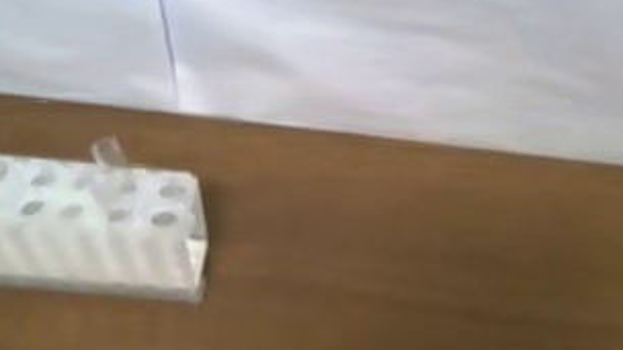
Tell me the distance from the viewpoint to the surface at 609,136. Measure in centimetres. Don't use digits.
Fifty-nine centimetres.
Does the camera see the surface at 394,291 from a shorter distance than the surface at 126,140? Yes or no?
Yes.
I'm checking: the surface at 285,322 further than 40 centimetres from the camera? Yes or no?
Yes.
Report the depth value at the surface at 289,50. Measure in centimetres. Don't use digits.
Fifty-six centimetres.
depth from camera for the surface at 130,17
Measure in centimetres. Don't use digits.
Fifty-six centimetres.
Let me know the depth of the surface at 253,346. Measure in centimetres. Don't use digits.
Forty-nine centimetres.
